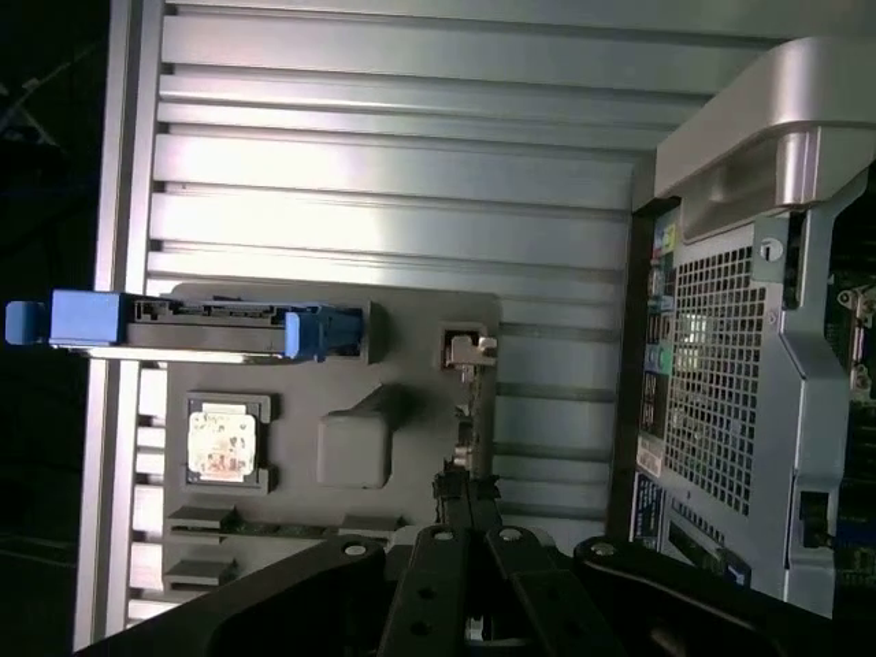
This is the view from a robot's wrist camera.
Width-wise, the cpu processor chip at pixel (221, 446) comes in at four centimetres.
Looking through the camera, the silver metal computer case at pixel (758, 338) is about twenty-two centimetres away.
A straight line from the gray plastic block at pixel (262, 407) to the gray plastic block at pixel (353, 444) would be fifteen centimetres long.
